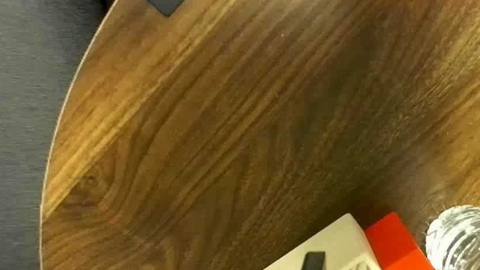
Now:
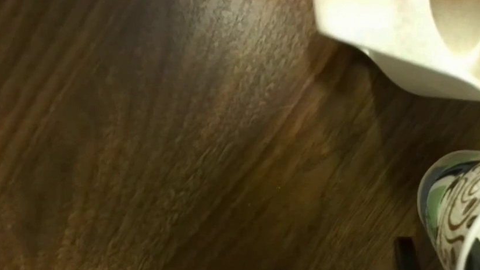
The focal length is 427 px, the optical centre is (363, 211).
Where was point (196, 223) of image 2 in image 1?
[409, 141]
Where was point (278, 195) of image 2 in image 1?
[469, 128]
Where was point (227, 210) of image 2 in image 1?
[432, 135]
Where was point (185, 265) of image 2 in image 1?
[392, 171]
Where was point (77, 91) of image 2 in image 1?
[362, 30]
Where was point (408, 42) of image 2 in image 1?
out of view
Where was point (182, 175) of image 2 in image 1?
[411, 104]
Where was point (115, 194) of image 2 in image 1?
[363, 111]
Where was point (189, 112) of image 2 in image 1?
[430, 56]
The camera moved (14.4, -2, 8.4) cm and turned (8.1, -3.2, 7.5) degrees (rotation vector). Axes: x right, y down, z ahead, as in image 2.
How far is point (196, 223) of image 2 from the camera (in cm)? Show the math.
In image 1: (409, 141)
Lens distortion: small
Without the rotation = (409, 141) rotated by (-8.1, 3.2, -7.5) degrees = (427, 195)
Shift in x = 427 - 196 = 231 px
Pixels from centre = 427 - 363 = 64 px
Depth = (focal length · move right - pixels from centre · move ahead) / shift = (427 · 14.4 - 64 · 8.4) / 231 = (6148.8 - 537.6) / 231 = 5611.2 / 231 = 24.3 cm
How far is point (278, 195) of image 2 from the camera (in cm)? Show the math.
In image 1: (469, 128)
Lens distortion: small
Without the rotation = (469, 128) rotated by (-8.1, 3.2, -7.5) degrees = (484, 174)
Shift in x = 484 - 278 = 206 px
Pixels from centre = 484 - 363 = 121 px
Depth = (focal length · move right - pixels from centre · move ahead) / shift = (427 · 14.4 - 121 · 8.4) / 206 = (6148.8 - 1016.4) / 206 = 5132.4 / 206 = 24.9 cm
